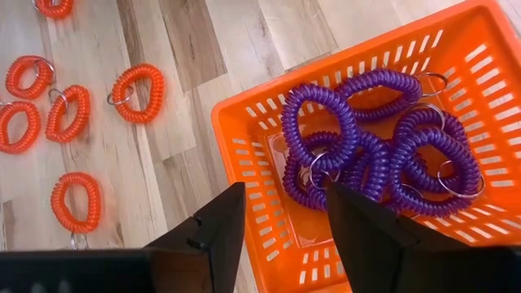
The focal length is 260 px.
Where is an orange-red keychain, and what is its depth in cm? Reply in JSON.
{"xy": [75, 94], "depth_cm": 25.5}
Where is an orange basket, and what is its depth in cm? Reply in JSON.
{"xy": [460, 44], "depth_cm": 14.4}
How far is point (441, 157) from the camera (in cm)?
15.7
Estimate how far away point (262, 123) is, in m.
0.185
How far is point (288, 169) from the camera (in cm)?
18.6
